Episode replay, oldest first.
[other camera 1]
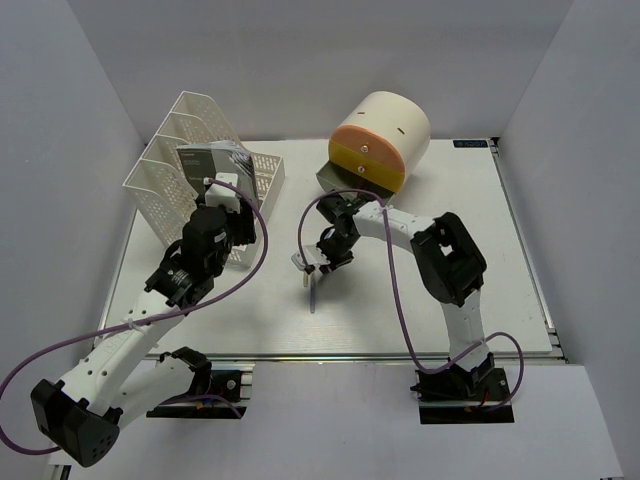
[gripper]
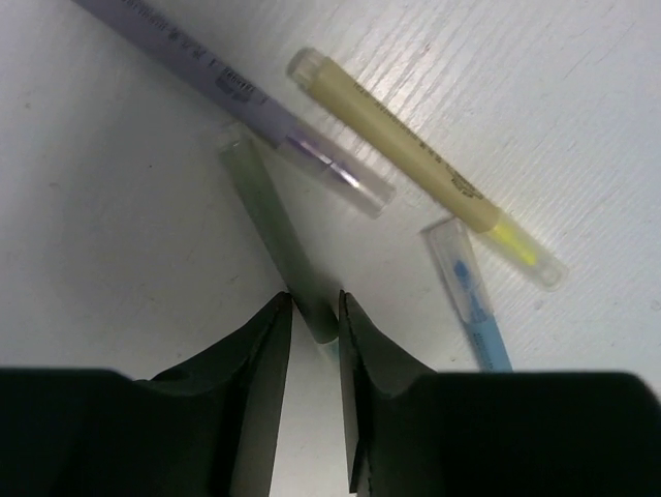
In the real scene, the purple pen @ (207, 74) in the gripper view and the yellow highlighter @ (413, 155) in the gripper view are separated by 7 centimetres, point to point.
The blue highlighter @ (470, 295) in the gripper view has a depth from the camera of 15 centimetres.
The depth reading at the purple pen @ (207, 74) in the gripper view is 11 centimetres.
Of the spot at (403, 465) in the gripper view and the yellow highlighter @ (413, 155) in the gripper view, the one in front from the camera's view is the spot at (403, 465) in the gripper view.
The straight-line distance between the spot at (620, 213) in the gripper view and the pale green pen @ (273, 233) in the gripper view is 13 centimetres.
